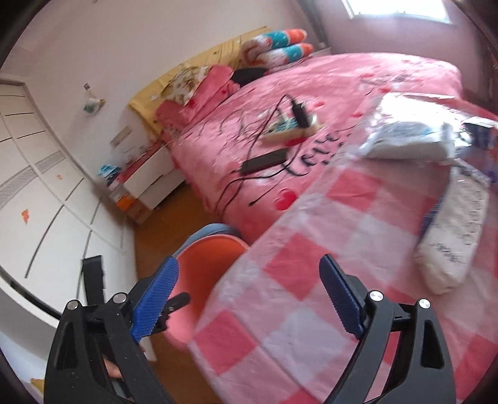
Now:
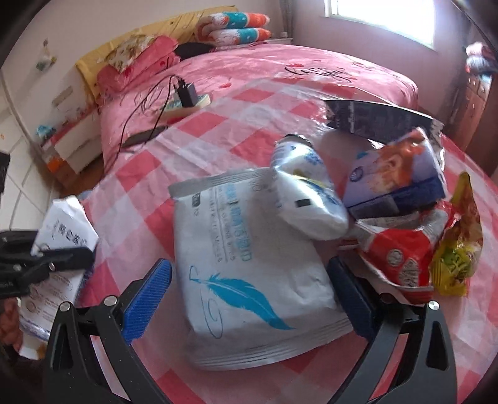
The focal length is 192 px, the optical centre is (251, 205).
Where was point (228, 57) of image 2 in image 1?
[292, 77]
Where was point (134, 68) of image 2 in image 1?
[198, 99]
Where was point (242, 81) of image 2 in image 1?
[333, 98]
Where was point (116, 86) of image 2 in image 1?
[183, 119]
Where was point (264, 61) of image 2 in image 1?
[333, 75]
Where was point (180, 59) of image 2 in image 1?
[240, 85]
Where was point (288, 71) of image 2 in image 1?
[366, 82]
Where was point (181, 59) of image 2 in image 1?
[241, 86]
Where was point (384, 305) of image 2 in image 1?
on the gripper
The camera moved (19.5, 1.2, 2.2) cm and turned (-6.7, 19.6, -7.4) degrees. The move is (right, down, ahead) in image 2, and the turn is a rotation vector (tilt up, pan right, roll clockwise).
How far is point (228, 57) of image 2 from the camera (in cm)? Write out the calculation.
In image 1: (292, 77)
Lens distortion: too large to triangulate
Depth ~ 101.0 cm
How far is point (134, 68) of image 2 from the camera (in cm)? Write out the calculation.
In image 1: (198, 99)
Lens distortion: too large to triangulate
Depth ~ 95.4 cm
